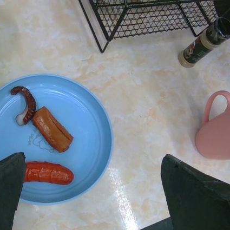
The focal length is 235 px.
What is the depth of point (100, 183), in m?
0.369
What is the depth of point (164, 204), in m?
0.387
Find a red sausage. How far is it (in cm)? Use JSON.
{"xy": [49, 173], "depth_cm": 32.4}
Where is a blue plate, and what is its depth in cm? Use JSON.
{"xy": [85, 114], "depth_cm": 39.0}
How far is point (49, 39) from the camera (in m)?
0.424
